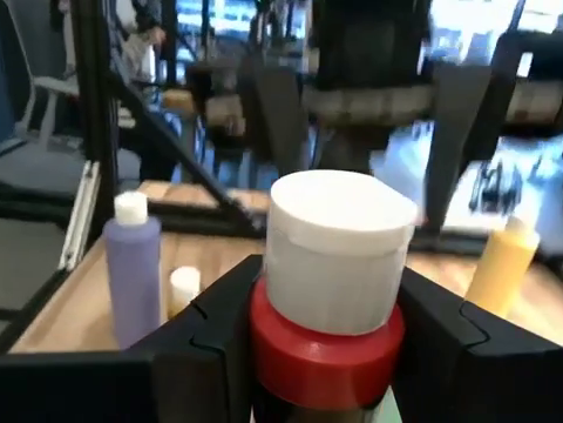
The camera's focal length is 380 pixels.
**distance the white cap at (336, 240) and the surface at (196, 225)
Round it.**
57 cm.

**Between the surface at (115, 91) and the white cap at (336, 240), which is at greater depth?**
The surface at (115, 91).

**Pick the farther one: the surface at (1, 65) or the surface at (448, 239).**
The surface at (1, 65).

